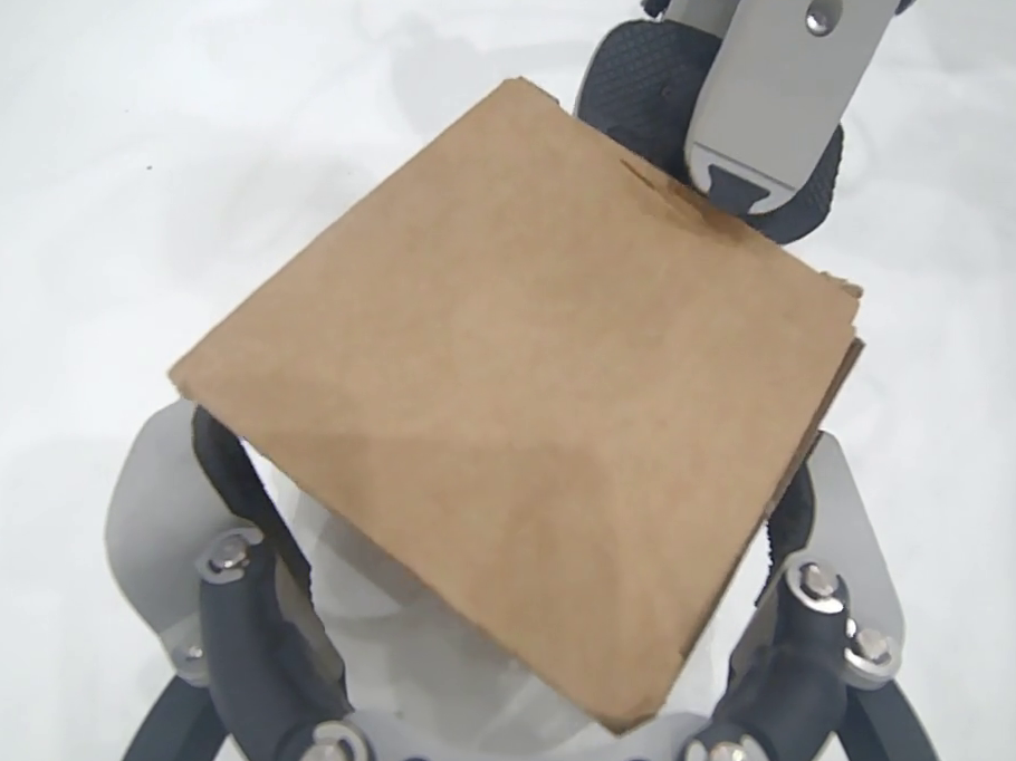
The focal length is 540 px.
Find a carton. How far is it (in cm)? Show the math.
Location: (521, 415)
Opposite edges: (351, 207), (756, 529)
Apparent size = √((756 - 351)² + (529 - 207)²) = 517 px
Actual size ≈ 8.7 cm
Depth = focal length · actual size / apparent size = 540 · 8.7 / 517 = 9.1 cm
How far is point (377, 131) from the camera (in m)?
0.193
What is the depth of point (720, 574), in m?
0.085
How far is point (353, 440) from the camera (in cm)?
8.0
